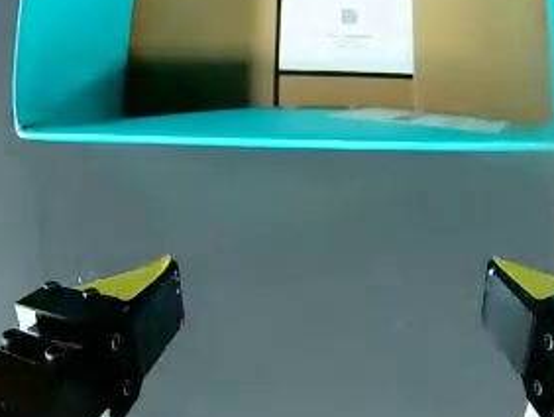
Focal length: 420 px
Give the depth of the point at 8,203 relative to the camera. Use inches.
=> 15.9 in.
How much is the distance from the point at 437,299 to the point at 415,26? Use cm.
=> 25.0 cm.
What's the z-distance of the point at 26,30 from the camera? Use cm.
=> 20.4 cm.
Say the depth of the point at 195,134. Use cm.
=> 20.7 cm.
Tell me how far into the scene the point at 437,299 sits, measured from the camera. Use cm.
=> 36.5 cm.
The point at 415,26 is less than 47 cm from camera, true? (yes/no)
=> Yes.
